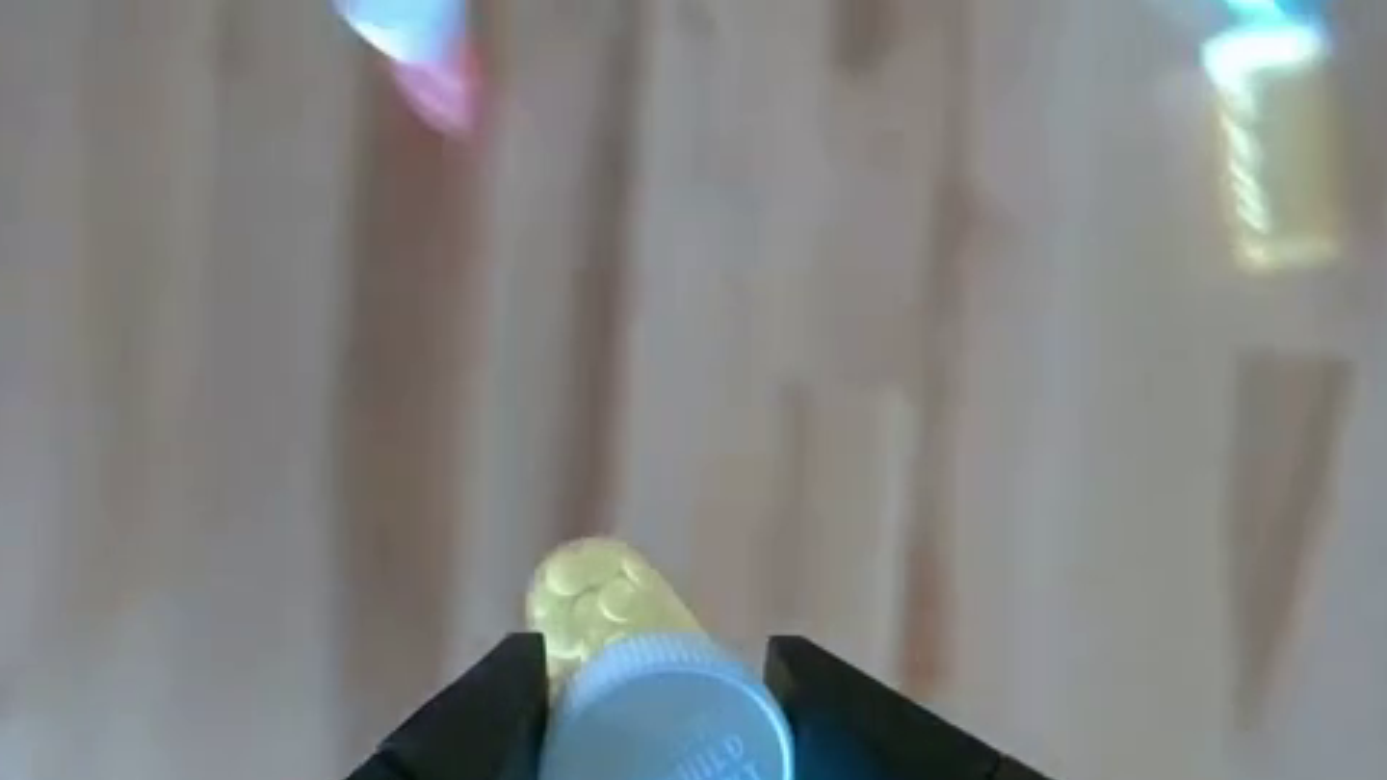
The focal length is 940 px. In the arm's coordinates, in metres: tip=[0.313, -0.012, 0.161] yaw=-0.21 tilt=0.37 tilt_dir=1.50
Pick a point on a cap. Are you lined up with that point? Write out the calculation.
Cap: pixel (668, 752)
Where the gripper would land: (673, 682)
Error right in the picture ≈ -0.001 m
Error up in the picture ≈ -0.002 m
Picture right, in the arm's axes = (cos(yaw), sin(yaw)) = (cos(-0.21), sin(-0.21)) = (0.978, -0.208)
Picture up, in the arm's axes = (-sin(yaw), cos(yaw)) = (0.208, 0.978)
Move = error right × picture right + error up × picture up = -0.001 × (0.978, -0.208) + (-0.002) × (0.208, 0.978) = (-0.001, -0.002) m
New position = tip + move = (0.313, -0.012) + (-0.001, -0.002) = (0.312, -0.014) m
Distance to move = √((-0.001)² + (-0.002)²) = 0.002 m
Lined up (within 0.02 m)? 0.002 < 0.02, so yes
